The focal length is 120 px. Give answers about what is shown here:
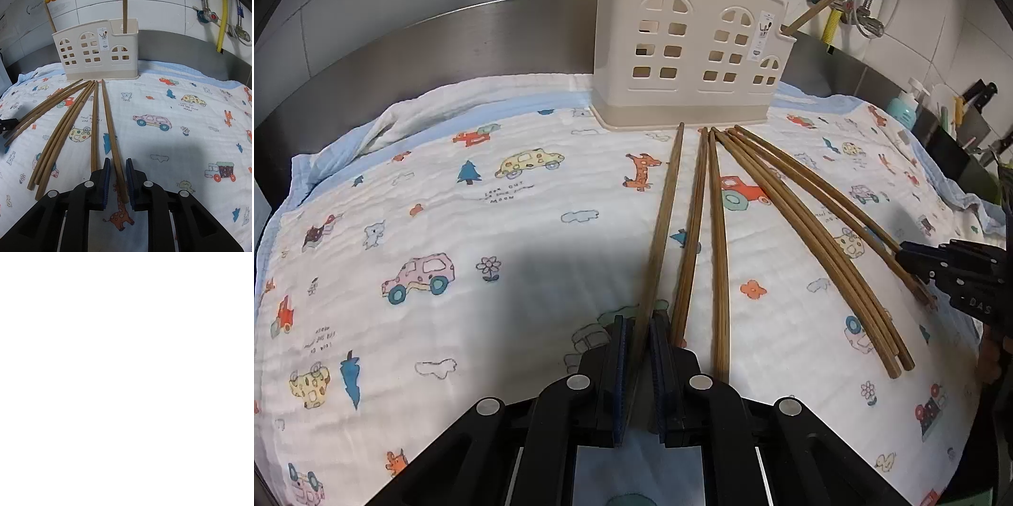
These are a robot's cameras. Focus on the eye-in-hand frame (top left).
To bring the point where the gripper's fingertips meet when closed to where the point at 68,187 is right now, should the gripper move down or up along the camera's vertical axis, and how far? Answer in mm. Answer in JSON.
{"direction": "down", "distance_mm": 24}

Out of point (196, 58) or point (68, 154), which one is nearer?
point (68, 154)

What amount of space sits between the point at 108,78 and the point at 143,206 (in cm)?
26.0

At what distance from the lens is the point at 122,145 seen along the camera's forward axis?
0.471ft

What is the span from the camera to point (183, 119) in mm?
169

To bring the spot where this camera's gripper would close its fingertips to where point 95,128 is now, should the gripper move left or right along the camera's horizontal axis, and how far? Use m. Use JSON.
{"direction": "left", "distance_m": 0.032}

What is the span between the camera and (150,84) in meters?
0.240

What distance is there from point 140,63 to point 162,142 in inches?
10.41

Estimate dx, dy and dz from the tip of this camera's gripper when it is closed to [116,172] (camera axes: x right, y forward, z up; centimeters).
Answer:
(-0.1, -0.9, -0.6)

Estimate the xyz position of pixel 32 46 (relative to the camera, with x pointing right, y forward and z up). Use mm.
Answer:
(-388, 305, 355)

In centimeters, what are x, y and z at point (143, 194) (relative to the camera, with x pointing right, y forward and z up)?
(1.2, 7.0, -4.5)

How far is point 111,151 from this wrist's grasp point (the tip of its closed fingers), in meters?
0.017

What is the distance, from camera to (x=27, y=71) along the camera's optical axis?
374 mm

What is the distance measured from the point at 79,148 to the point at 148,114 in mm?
110

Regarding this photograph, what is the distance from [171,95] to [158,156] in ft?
0.435

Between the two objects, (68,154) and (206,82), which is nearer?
(68,154)

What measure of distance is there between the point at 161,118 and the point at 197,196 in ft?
0.384

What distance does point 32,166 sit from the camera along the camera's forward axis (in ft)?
0.399

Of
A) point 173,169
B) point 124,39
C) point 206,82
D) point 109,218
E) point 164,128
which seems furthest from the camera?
point 206,82

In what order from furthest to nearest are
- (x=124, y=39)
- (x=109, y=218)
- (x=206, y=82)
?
(x=206, y=82) > (x=124, y=39) > (x=109, y=218)

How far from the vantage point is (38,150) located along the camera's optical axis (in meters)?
0.140

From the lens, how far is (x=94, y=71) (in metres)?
0.249

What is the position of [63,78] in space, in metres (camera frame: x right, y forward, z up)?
(-0.178, 0.295, 0.141)

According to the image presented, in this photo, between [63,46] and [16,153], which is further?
[63,46]

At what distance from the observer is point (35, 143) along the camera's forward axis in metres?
0.148

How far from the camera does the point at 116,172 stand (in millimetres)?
119

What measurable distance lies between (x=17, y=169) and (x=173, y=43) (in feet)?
1.503
